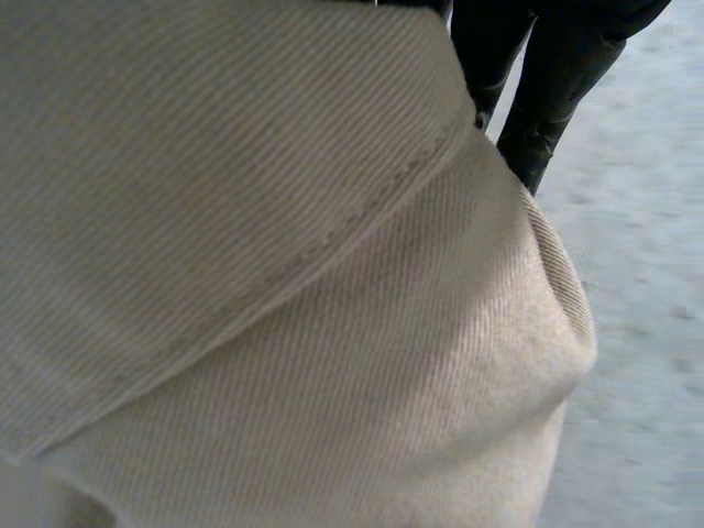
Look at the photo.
Find the distance between the spot at (635, 263) and the camera. 0.475 m
How far is the spot at (690, 197) from where the picture was taken? 0.495 m
What's the camera's distance to the spot at (586, 230)? 0.495 m
How distant is the spot at (625, 275) from the spot at (690, 197)? 0.129 m
Checking: how far is the spot at (701, 238) from my camera right now? 0.478 m
please estimate depth for the spot at (702, 325) 0.444 m
